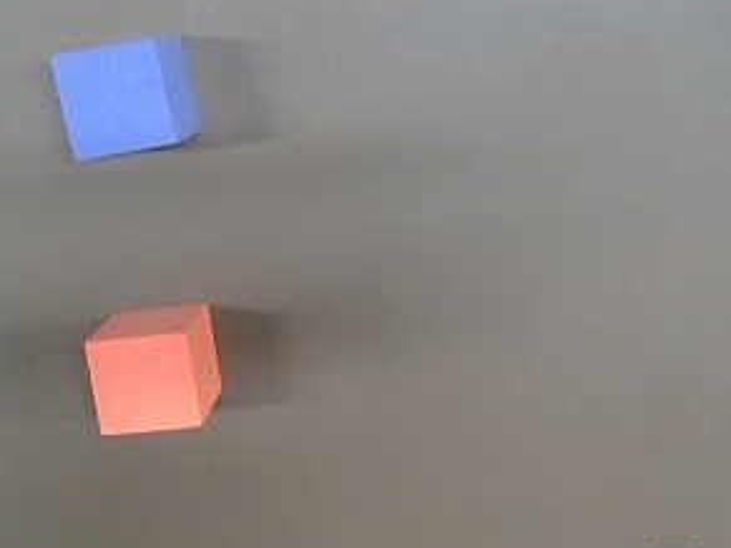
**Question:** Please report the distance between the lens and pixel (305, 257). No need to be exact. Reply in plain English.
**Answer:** Pixel (305, 257) has a depth from the camera of 628 mm.

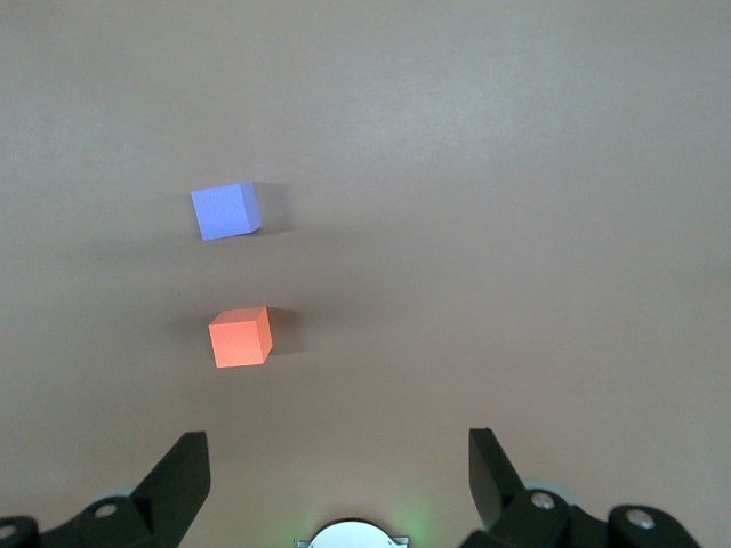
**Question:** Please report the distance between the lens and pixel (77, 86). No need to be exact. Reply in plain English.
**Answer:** Pixel (77, 86) has a depth from the camera of 549 mm.

